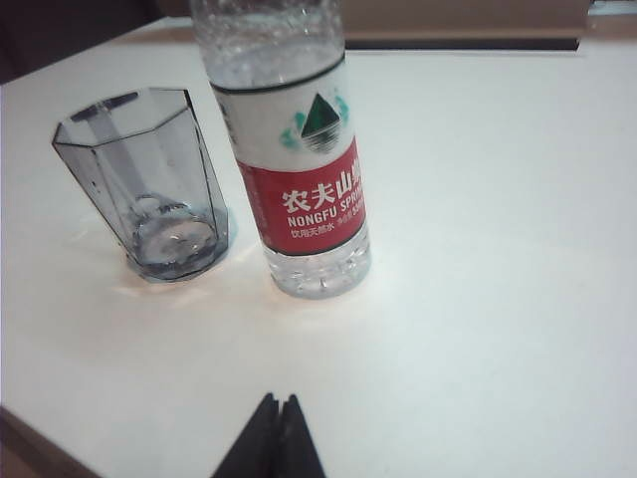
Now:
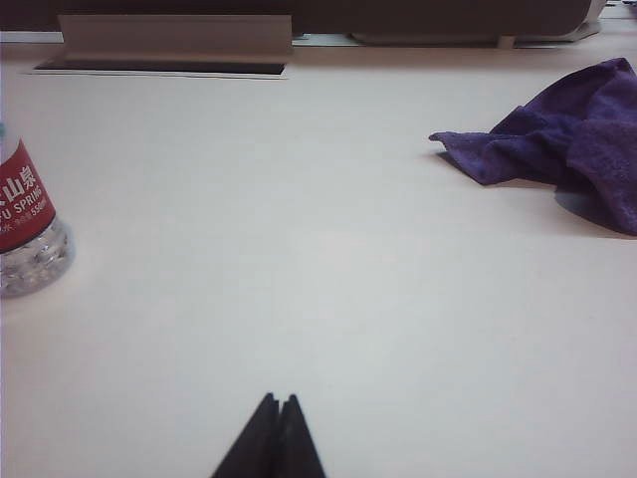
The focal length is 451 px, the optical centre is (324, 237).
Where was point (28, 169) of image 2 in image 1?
[357, 162]
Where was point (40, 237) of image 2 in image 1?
[352, 240]
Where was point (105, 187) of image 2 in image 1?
[389, 180]
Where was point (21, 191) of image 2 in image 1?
[349, 187]
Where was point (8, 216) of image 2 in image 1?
[333, 214]
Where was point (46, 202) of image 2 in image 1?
[362, 203]
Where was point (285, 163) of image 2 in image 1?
[616, 167]
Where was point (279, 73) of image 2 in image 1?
[574, 49]
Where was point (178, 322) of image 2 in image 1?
[517, 377]
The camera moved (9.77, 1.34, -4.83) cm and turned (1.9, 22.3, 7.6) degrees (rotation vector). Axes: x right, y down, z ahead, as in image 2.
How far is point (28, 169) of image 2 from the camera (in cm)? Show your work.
Same point in image 1: (357, 162)
Lens distortion: small
With the camera's turn undone = (357, 162) rotated by (-1.9, -22.3, -7.6) degrees = (167, 182)
Disparity in x = 167 − 28 = 139 px
Pixels from centre = 167 − 324 = -157 px
Depth = (focal length × move right − pixels from centre × move ahead) ÷ disparity = (451 × 9.77 − (-157) × (-4.83)) ÷ 139 = (4406.27 − 758.31) ÷ 139 = 3647.96 ÷ 139 = 26.2 cm
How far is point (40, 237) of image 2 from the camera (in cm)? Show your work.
Same point in image 1: (352, 240)
Lens distortion: small
With the camera's turn undone = (352, 240) rotated by (-1.9, -22.3, -7.6) degrees = (173, 264)
Disparity in x = 173 − 40 = 133 px
Pixels from centre = 173 − 324 = -151 px
Depth = (focal length × move right − pixels from centre × move ahead) ÷ disparity = (451 × 9.77 − (-151) × (-4.83)) ÷ 133 = (4406.27 − 729.33) ÷ 133 = 3676.94 ÷ 133 = 27.6 cm
